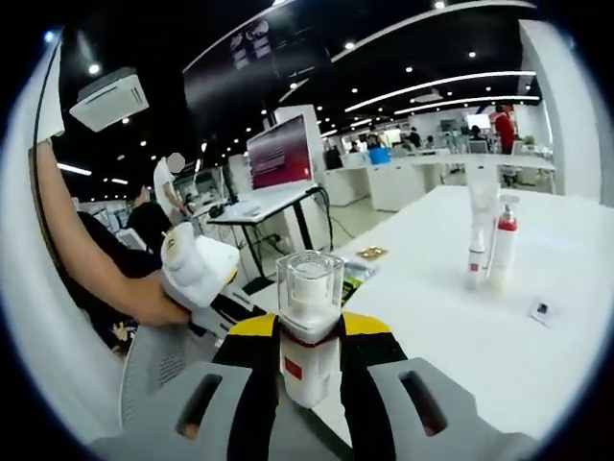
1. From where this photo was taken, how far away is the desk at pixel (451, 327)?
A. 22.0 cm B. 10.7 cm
A
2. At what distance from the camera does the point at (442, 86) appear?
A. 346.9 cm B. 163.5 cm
A
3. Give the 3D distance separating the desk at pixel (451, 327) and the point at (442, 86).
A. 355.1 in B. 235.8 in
B
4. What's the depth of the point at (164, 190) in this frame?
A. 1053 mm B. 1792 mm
B
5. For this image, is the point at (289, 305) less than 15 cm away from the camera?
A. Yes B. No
A
